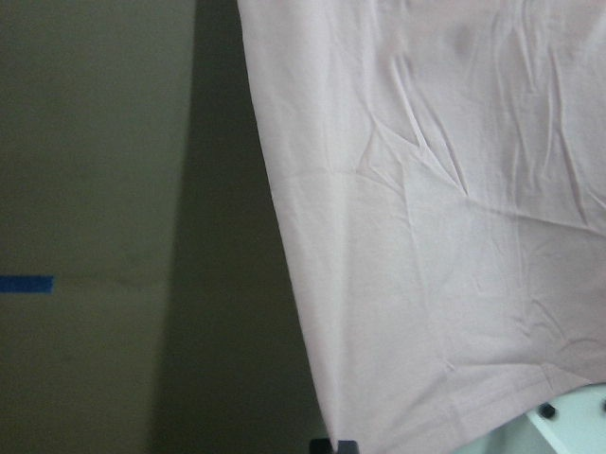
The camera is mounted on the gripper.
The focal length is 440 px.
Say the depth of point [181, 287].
It's 360 millimeters away.
